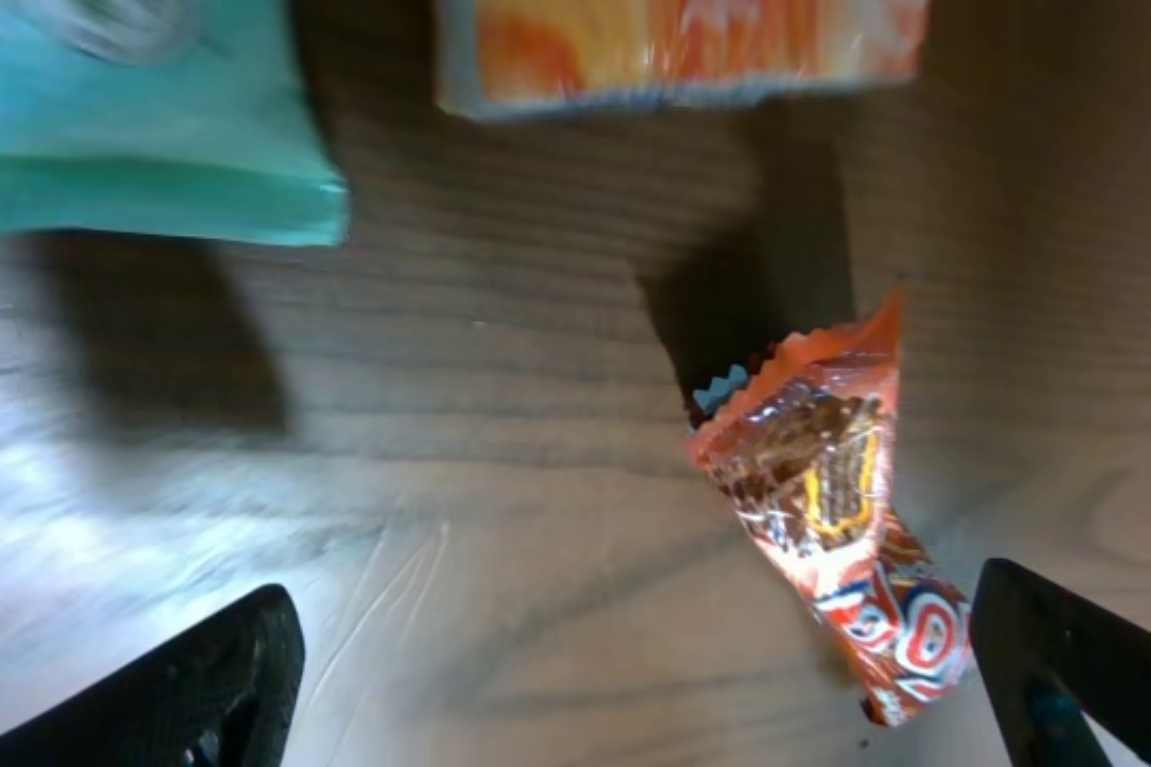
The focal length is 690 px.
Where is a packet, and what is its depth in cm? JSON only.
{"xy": [538, 54], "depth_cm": 8.6}
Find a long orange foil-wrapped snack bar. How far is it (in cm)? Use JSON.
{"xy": [789, 448], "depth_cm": 13.6}
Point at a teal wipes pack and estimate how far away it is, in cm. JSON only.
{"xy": [131, 128], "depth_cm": 8.8}
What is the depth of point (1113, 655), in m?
0.070
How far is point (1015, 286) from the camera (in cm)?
19.0
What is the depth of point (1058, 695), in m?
0.078
